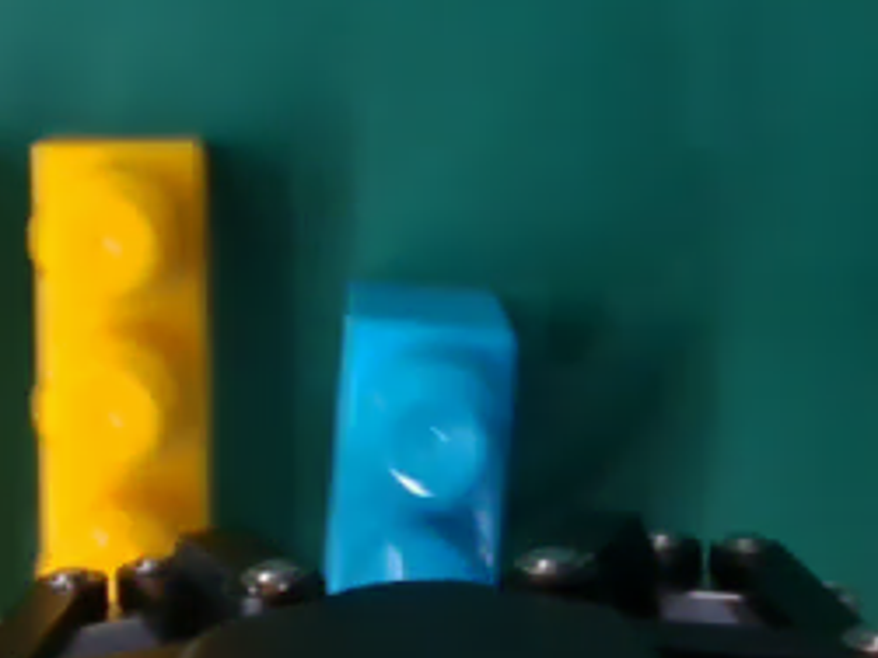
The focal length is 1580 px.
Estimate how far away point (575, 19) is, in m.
0.328
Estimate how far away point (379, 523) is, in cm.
29.1
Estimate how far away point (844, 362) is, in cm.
34.2
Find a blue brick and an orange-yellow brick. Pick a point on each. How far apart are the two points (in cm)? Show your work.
Blue brick: at (428, 362), depth ≈ 28.1 cm
Orange-yellow brick: at (117, 239), depth ≈ 29.1 cm
Gap in the image plane ≈ 6.1 cm
Depth gap = 29.1 − 28.1 = 1.0 cm
Total distance = √(gap in the image plane² + depth gap²) = √(6.1² + 1.0²) = 6.2 cm
